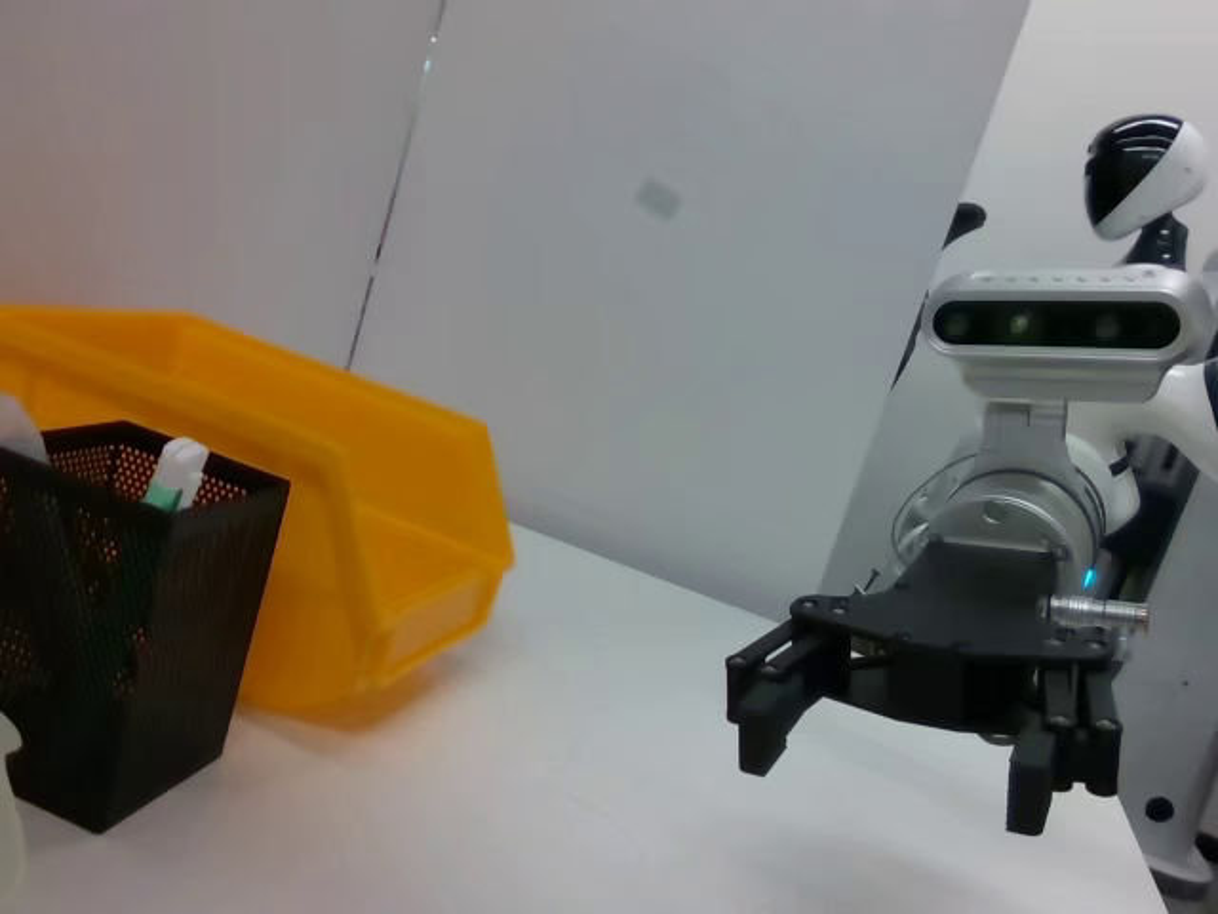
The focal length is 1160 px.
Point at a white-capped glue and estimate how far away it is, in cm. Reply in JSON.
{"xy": [177, 467], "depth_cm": 35.0}
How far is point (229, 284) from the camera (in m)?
0.73
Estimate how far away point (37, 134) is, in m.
0.55
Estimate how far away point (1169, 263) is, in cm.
196.2
